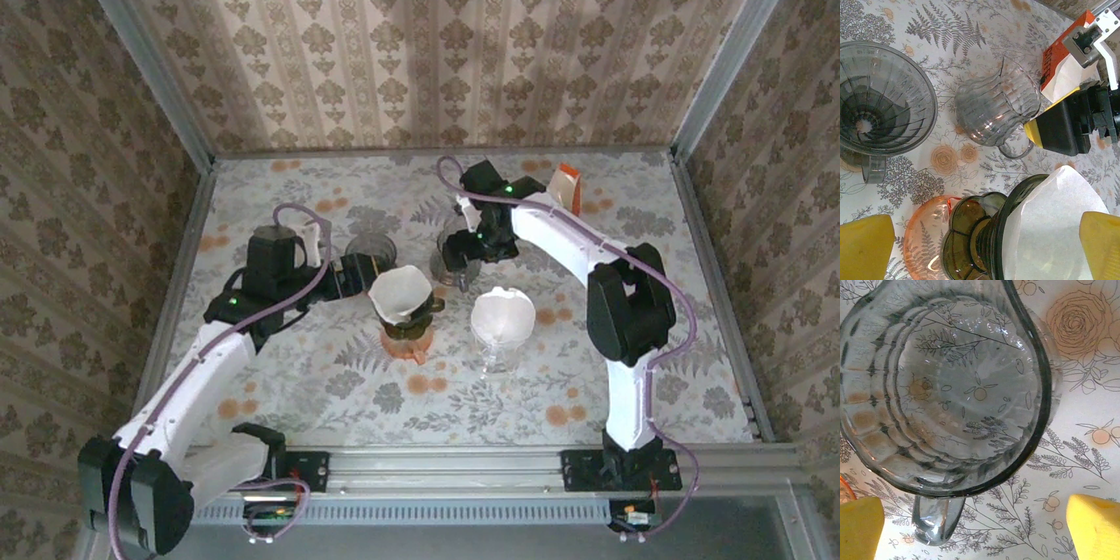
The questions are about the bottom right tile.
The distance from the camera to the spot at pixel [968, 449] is eighteen centimetres.
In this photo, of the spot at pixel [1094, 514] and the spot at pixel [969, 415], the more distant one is the spot at pixel [969, 415].
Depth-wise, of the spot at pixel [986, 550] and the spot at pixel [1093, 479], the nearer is the spot at pixel [1093, 479].
